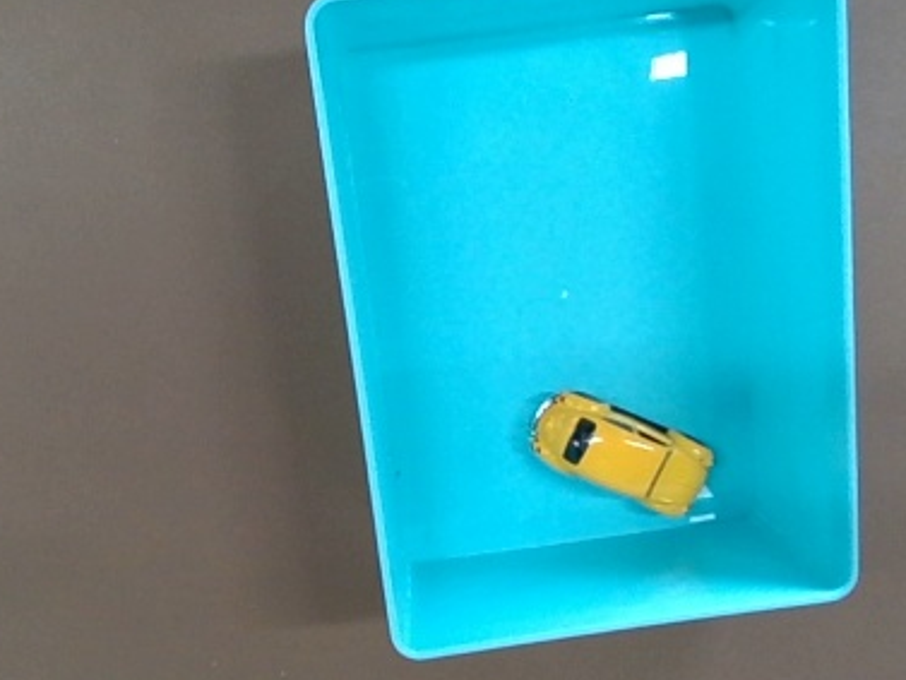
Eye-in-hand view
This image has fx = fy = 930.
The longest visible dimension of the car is 10.4 cm.
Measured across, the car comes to 4.5 cm.
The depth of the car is 52.1 cm.
